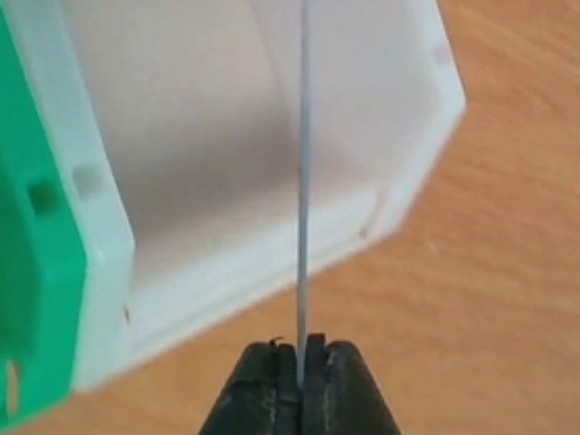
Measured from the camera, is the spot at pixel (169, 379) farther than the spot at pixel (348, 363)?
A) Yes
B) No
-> A)
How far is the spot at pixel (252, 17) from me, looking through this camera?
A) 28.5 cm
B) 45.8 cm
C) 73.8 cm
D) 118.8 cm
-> A)
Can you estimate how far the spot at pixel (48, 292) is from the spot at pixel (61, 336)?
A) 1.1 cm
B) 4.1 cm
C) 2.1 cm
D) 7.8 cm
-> C)
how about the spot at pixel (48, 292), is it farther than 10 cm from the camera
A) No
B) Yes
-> B)
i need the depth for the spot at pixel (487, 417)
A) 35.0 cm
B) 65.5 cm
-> A)
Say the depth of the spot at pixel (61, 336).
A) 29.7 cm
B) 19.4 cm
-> B)
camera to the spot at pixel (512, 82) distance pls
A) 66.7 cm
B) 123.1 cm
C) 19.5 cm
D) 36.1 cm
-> D)
